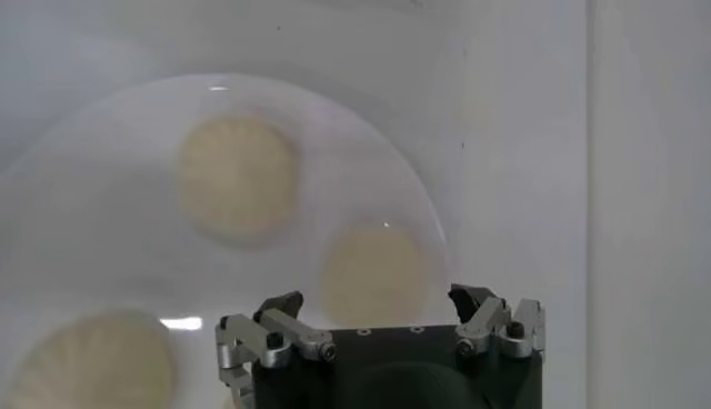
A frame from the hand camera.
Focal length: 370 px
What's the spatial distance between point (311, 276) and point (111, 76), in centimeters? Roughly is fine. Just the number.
20
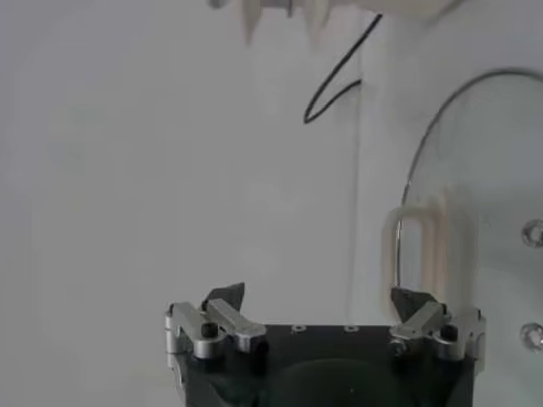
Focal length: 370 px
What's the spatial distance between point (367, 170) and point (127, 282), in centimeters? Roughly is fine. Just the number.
44
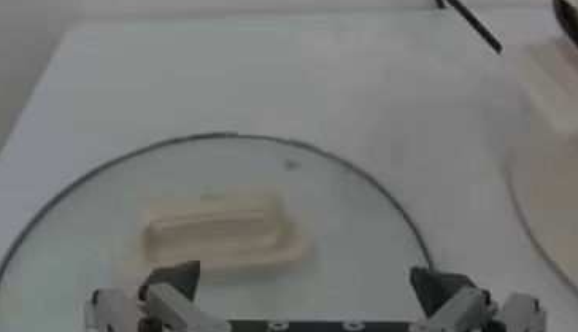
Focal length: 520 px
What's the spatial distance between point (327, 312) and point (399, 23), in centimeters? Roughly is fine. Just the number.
39
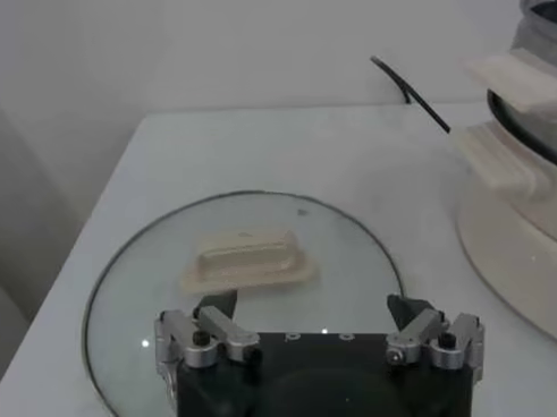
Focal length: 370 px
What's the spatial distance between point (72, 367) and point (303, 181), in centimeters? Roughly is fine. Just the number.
30
